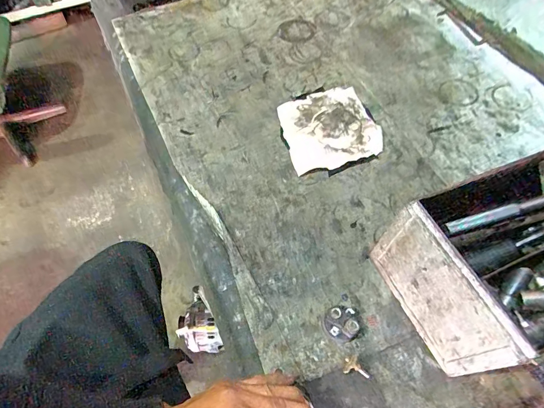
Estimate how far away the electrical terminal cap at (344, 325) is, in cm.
45.8
